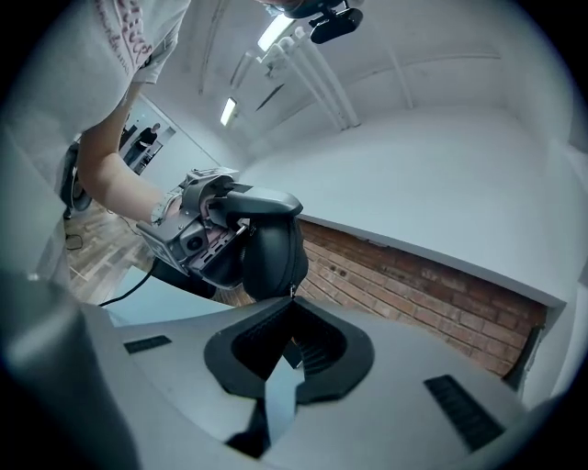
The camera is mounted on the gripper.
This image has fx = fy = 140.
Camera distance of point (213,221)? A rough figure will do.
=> ~16 centimeters
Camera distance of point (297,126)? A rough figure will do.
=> ~218 centimeters
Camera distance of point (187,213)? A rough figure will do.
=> ~13 centimeters
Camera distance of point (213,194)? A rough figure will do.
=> ~15 centimeters
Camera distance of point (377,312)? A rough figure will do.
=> ~51 centimeters
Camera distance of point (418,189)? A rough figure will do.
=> ~59 centimeters
